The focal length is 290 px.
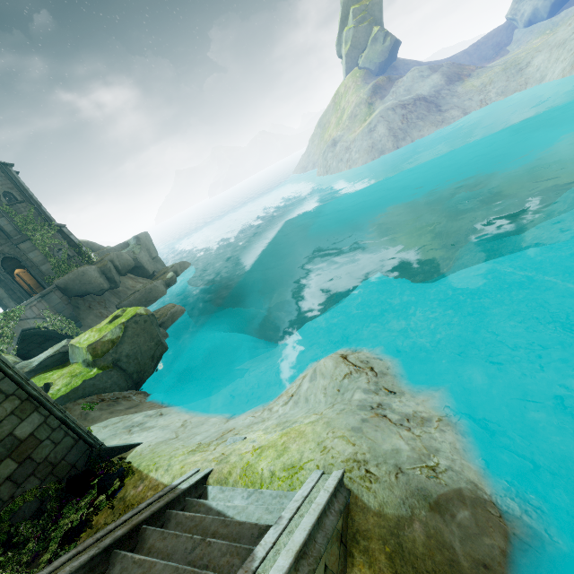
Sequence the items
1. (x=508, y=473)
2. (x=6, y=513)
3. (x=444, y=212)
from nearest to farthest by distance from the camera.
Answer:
1. (x=508, y=473)
2. (x=6, y=513)
3. (x=444, y=212)

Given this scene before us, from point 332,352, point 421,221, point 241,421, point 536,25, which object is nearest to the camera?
point 241,421

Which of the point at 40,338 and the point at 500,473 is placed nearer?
the point at 500,473

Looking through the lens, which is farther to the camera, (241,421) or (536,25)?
(536,25)

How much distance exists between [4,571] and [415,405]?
26.3ft

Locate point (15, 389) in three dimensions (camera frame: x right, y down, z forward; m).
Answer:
(-5.55, 2.10, 5.87)

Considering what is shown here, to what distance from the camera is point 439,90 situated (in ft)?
116

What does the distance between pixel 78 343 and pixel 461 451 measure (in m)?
13.8

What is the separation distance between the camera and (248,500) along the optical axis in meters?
4.43

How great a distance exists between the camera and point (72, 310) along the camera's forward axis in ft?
73.9

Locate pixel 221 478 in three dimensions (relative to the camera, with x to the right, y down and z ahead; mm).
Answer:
(-1153, 3396, 5090)

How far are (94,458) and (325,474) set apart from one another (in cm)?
574

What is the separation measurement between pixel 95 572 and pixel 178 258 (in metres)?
82.1

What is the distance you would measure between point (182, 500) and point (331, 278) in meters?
28.2

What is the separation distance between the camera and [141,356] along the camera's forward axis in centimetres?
1222

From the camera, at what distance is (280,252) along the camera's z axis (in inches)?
1692

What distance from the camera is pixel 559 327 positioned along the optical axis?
6535 mm

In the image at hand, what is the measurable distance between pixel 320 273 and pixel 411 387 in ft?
87.0

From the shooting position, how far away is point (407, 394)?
20.9 ft

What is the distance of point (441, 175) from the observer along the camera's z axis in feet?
90.6

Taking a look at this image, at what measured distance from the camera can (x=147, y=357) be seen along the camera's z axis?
12430mm

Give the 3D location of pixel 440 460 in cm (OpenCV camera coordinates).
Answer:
(249, 281, 465)

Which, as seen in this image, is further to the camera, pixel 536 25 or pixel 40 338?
pixel 536 25
